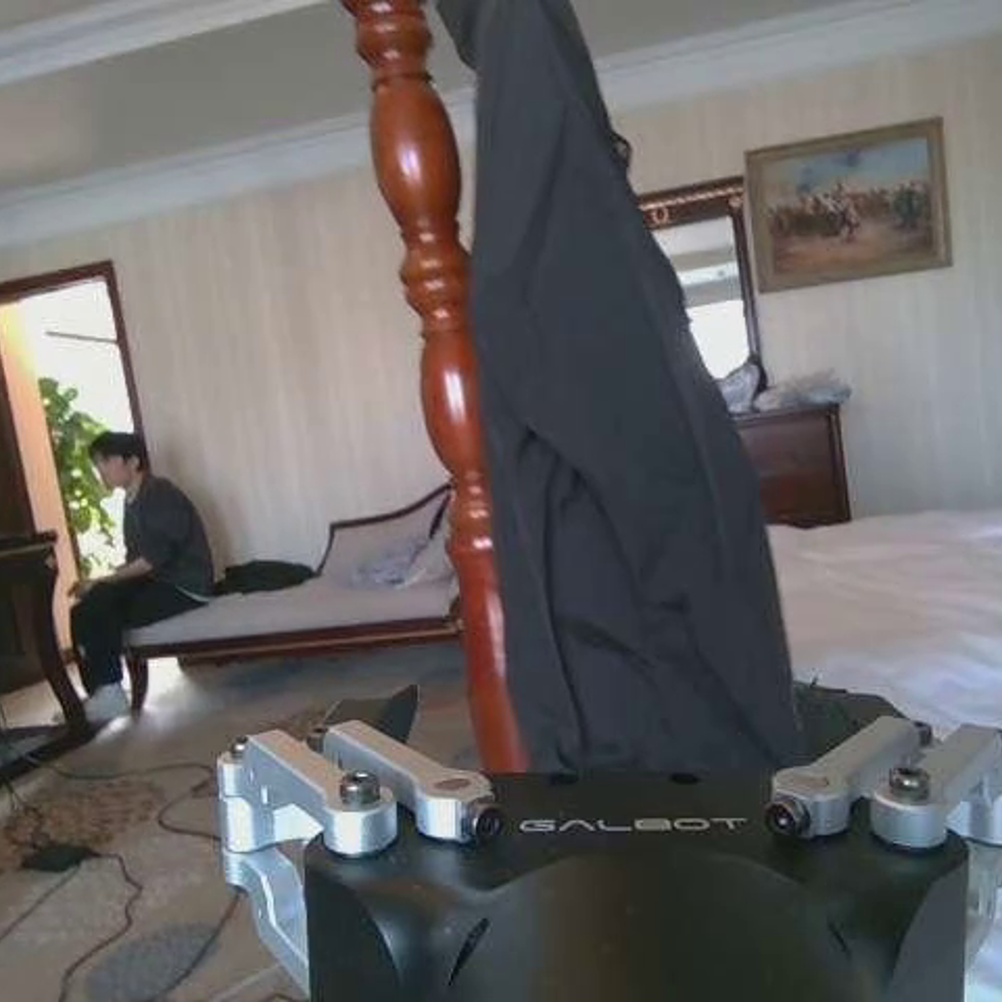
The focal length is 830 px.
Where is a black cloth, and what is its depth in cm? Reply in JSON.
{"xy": [115, 606], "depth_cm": 343.1}
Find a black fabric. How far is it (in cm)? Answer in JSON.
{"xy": [163, 522], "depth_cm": 352.2}
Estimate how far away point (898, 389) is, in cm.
362.5
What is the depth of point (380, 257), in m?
3.94
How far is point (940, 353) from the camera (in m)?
3.58
